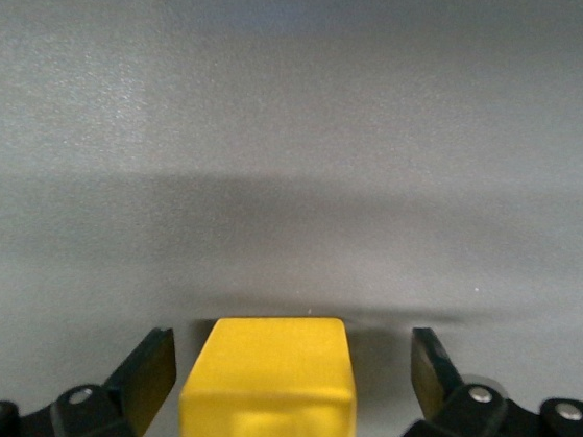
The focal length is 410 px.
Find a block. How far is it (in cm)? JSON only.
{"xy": [268, 381], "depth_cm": 11.5}
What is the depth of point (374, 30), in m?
0.146
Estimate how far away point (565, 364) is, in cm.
16.3
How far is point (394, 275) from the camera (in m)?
0.157
